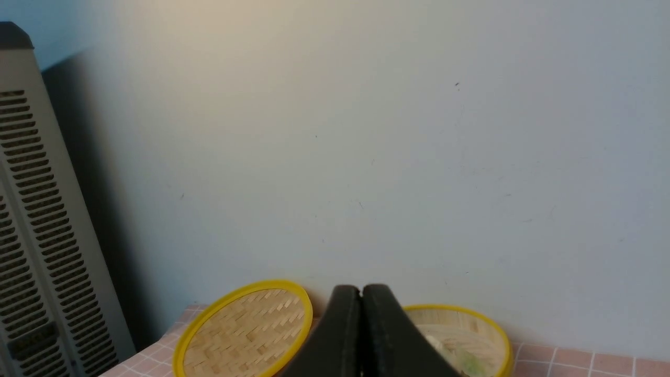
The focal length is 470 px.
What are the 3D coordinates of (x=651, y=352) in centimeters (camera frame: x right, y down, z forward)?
(40.2, 20.4, 62.4)

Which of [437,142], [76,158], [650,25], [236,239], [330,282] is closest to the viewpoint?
[650,25]

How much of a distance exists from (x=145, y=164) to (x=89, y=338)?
44.1 centimetres

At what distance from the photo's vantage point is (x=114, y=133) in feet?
3.721

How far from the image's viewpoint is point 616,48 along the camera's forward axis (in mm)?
537

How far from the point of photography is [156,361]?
96.1 centimetres

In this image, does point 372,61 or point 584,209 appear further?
point 372,61

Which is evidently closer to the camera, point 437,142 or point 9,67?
point 437,142

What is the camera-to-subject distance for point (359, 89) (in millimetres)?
736

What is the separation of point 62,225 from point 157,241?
8.26 inches

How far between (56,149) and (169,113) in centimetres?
34.0

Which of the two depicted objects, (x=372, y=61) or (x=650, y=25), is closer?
(x=650, y=25)

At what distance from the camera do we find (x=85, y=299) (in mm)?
1139

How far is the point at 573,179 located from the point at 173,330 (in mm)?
901

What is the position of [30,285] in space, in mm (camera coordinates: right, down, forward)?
(-686, 192, 1037)

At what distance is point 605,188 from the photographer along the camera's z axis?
59.1 centimetres

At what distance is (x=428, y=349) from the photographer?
8.5cm

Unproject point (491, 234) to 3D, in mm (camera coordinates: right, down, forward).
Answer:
(214, 55, 694)

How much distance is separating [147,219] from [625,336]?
1028 mm

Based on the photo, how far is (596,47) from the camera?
548mm

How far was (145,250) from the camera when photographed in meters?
1.228

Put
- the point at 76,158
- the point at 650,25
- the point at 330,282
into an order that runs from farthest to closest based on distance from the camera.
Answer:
1. the point at 76,158
2. the point at 330,282
3. the point at 650,25

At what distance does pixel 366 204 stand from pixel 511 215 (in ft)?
0.780
